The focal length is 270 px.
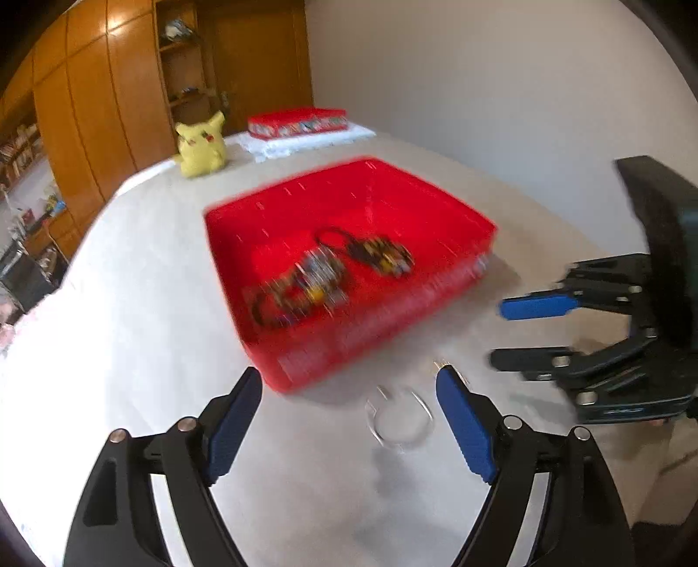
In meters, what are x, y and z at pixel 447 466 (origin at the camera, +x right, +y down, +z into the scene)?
(0.068, 0.118, 0.150)

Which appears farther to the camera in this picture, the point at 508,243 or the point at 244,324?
the point at 508,243

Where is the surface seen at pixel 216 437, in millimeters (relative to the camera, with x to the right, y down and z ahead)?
(-41, 43, 67)

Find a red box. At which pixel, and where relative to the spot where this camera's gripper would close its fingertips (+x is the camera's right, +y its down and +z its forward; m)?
(297, 120), offset (-0.139, -0.510, 0.471)

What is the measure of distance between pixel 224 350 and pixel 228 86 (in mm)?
2634

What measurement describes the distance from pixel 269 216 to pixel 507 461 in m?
0.348

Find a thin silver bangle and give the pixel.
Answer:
(399,421)

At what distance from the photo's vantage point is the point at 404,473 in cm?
15.0

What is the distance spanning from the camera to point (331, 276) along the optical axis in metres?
0.257

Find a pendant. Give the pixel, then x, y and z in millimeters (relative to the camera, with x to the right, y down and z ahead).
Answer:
(380,255), at (33, -43, 280)

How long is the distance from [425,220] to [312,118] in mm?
536

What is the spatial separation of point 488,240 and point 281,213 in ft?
0.837

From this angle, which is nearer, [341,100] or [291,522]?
[291,522]

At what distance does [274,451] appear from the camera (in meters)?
0.164

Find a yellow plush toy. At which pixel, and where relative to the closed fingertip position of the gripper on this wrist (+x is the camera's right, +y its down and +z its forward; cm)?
[201,146], offset (-34.7, -38.8, 35.8)

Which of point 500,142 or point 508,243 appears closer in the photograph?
point 508,243

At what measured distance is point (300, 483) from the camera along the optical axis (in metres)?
0.148

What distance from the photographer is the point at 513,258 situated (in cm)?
29.3

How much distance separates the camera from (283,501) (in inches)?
5.43

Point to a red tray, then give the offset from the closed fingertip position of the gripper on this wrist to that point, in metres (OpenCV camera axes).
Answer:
(454, 214), offset (0.118, -0.126, 0.142)

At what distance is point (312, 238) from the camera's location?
1.091ft

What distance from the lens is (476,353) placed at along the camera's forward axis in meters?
0.210
